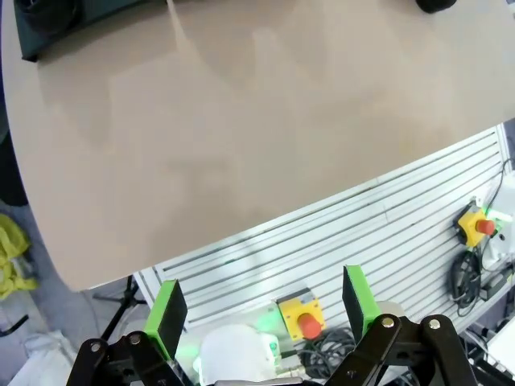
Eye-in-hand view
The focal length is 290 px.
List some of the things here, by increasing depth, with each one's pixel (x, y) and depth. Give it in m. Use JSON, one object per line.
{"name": "black coiled cable", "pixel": [320, 357], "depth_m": 0.579}
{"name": "black tripod", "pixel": [128, 301], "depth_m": 0.889}

